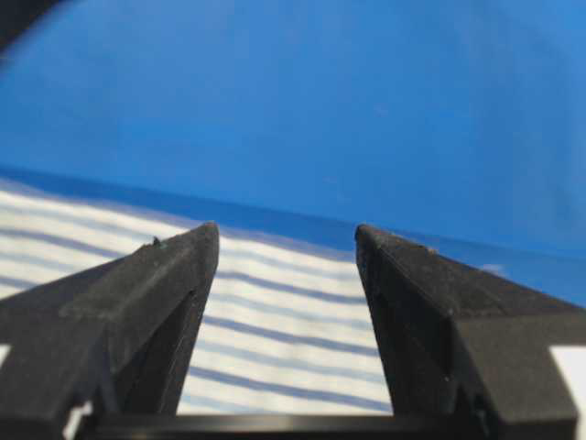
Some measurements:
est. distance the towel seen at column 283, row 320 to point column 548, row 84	26.5 centimetres
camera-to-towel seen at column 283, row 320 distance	30.1 centimetres
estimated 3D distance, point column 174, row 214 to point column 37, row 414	24.6 centimetres
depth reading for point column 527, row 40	43.5 centimetres
